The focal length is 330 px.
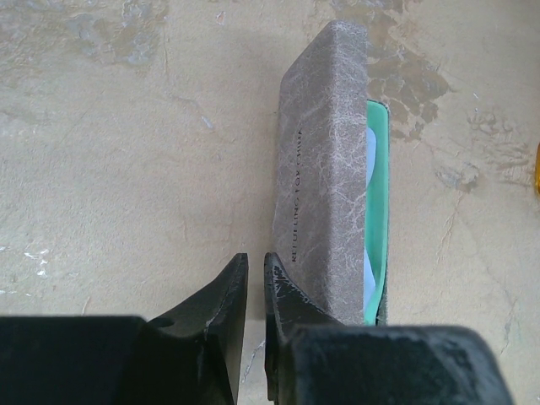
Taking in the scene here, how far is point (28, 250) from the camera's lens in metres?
0.17

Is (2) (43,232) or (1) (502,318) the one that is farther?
(1) (502,318)

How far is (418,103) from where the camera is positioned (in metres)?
0.26

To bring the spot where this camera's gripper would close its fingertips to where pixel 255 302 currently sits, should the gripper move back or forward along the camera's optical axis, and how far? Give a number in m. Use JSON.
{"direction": "forward", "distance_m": 0.054}

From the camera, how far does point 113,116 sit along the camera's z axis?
18.8cm

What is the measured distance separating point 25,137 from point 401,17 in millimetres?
280

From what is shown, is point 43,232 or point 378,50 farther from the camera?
point 378,50

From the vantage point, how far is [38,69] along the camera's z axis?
0.584ft

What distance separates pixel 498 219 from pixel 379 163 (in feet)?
0.44

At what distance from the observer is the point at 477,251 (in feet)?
0.86

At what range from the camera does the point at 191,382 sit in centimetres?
5.4

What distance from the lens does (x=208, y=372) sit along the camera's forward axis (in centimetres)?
5.6

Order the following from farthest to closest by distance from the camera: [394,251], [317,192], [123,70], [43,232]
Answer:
[394,251] → [123,70] → [43,232] → [317,192]

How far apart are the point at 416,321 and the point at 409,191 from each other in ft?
0.32

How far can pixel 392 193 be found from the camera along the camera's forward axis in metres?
0.24

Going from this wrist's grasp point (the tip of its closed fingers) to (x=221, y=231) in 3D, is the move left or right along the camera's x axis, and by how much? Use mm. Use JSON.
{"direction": "left", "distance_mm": 24}

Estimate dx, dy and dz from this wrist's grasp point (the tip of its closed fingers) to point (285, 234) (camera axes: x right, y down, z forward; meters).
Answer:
(0.014, -0.009, 0.024)

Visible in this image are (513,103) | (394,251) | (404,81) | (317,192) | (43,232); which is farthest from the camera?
(513,103)

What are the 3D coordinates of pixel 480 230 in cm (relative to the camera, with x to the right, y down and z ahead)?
(17.0, 2.1, 26.7)

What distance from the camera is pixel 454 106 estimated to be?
0.895 feet

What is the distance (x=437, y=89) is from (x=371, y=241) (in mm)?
148

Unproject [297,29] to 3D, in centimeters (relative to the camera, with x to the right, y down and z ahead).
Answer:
(1.7, -12.6, 23.3)

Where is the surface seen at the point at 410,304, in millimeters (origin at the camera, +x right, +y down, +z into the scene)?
(99, 72, 238)

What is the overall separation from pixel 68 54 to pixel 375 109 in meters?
0.19

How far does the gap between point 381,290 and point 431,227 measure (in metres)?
0.07

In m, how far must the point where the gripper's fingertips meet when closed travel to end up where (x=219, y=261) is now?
0.06

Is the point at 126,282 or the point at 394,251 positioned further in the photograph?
the point at 394,251
